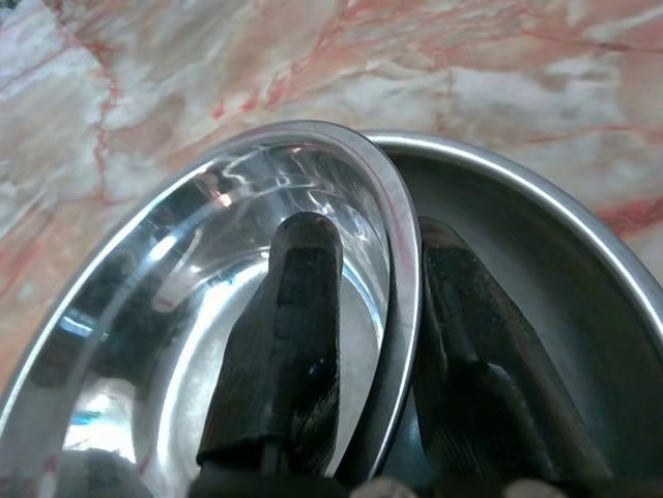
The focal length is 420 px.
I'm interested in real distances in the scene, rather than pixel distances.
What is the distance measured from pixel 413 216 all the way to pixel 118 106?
0.337 metres

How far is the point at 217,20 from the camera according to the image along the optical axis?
34.8cm

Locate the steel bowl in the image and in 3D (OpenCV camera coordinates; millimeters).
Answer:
[186,310], at (-57, 26, 168)

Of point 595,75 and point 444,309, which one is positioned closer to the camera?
point 444,309

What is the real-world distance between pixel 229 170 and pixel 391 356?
103 millimetres

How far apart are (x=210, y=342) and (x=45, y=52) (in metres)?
0.533

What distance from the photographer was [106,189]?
0.281 m

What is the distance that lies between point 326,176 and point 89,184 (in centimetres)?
23.8

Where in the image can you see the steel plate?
(538, 238)

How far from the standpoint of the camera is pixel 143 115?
1.026 ft

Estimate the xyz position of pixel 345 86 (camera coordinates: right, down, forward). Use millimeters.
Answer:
(8, -88, 232)

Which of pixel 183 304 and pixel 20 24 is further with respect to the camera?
pixel 20 24

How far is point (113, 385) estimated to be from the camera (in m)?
0.153

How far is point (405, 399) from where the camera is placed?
64 millimetres

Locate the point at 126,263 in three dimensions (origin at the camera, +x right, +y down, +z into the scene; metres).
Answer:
(-0.078, 0.007, 0.161)

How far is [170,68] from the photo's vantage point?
336 mm

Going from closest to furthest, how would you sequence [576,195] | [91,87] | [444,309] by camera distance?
[444,309] < [576,195] < [91,87]

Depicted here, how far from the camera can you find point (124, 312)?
0.161 meters

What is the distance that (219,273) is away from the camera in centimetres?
17.0
